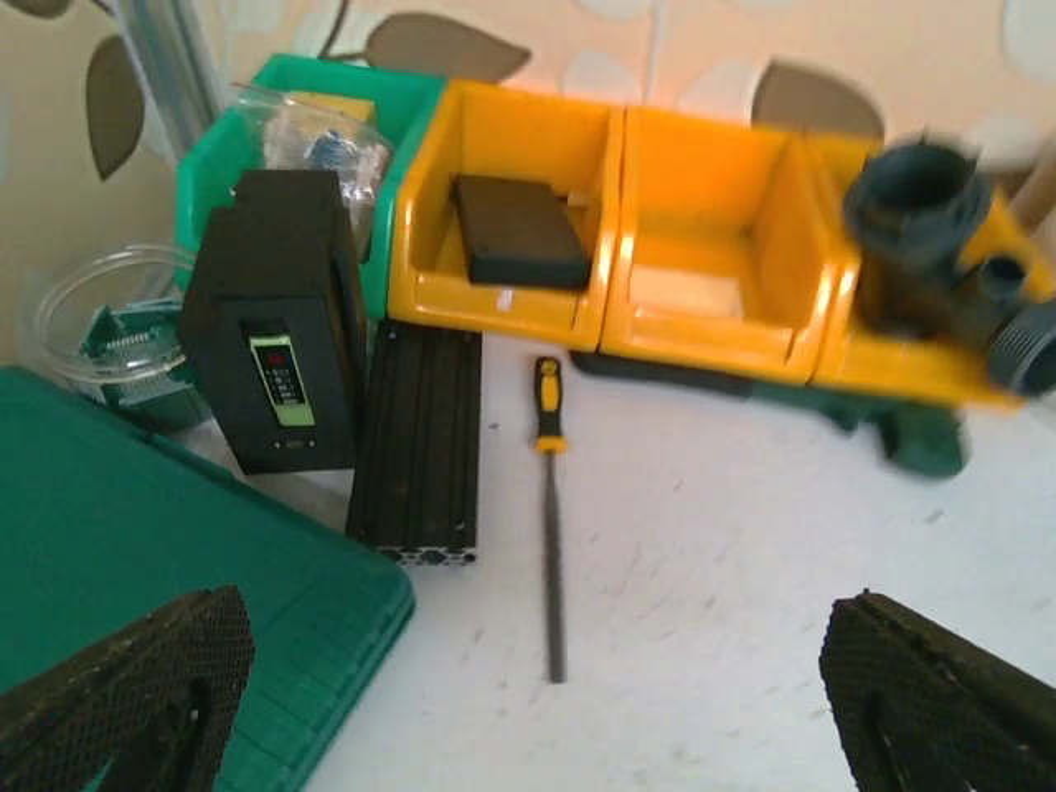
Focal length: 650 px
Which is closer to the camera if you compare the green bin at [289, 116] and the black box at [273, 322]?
The black box, by the look of it.
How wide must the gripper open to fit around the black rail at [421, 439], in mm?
About 57 mm.
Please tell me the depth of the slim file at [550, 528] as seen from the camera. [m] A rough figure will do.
Close to 0.32 m.
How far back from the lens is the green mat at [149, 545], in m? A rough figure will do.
Around 0.25 m.
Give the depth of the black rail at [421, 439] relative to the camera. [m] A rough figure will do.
Looks like 0.33 m.
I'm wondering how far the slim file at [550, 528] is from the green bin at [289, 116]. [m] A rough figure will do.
Looks like 0.30 m.
